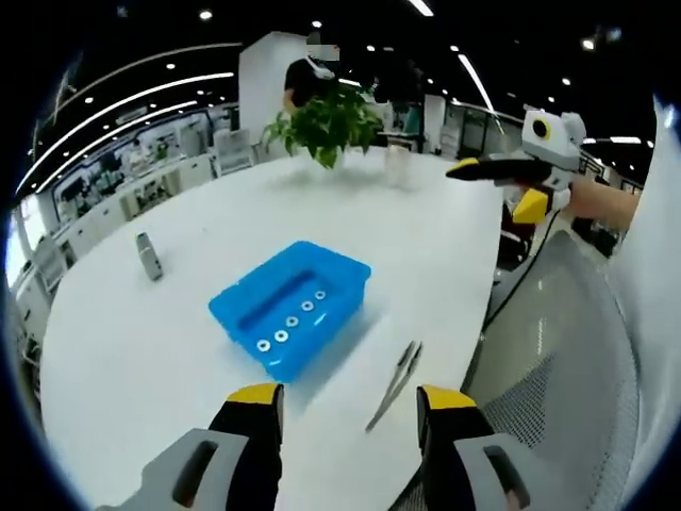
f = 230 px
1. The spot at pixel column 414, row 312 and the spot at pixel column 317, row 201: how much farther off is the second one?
28.4 cm.
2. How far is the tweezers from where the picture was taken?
21.3 cm.
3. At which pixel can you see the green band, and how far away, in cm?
I don't see the green band anywhere in the frame.
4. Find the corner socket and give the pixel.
The camera can't see the corner socket from here.
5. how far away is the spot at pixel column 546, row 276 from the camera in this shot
23.2 cm.
